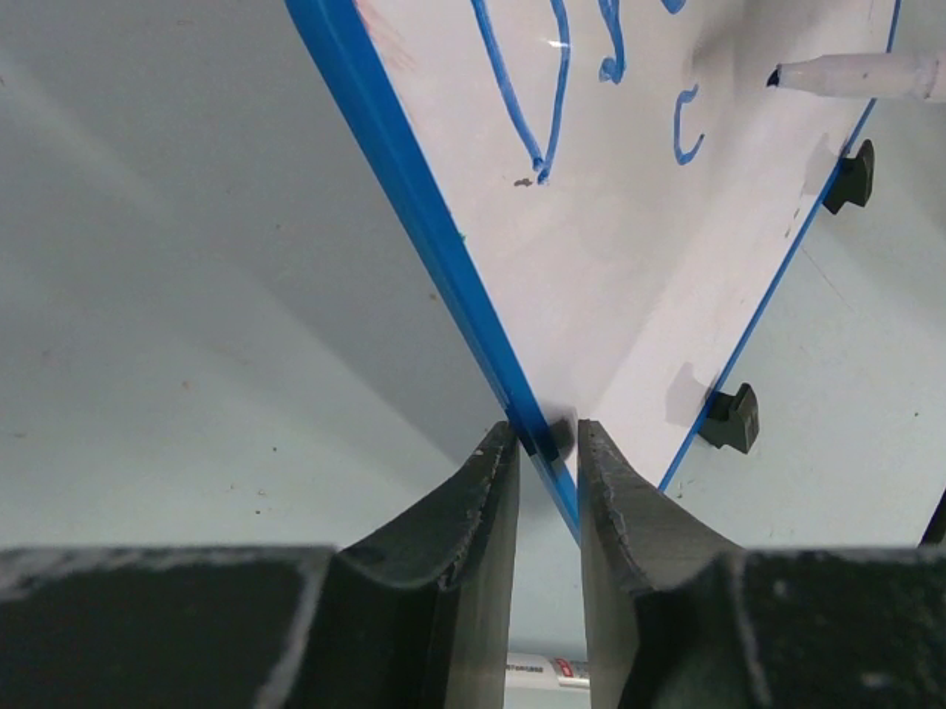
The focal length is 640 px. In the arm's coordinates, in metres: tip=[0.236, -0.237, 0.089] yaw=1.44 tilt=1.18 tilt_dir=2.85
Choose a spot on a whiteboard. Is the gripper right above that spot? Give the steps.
Whiteboard: pixel (603, 176)
Going straight down, the gripper lands at: (547, 436)
Error right in the picture ≈ -0.002 m
Error up in the picture ≈ 0.046 m
Picture right, in the arm's axes = (cos(yaw), sin(yaw)) = (cos(1.44), sin(1.44)) = (0.130, 0.991)
Picture up, in the arm's axes = (-sin(yaw), cos(yaw)) = (-0.991, 0.130)
Move = error right × picture right + error up × picture up = -0.002 × (0.130, 0.991) + 0.046 × (-0.991, 0.130) = (-0.046, 0.004) m
Target = tip + move = (0.236, -0.237) + (-0.046, 0.004) = (0.190, -0.233) m
Length of the move = √((-0.046)² + 0.004²) = 0.046 m
Lined up (within 0.02 m)? 0.046 ≥ 0.02, so no
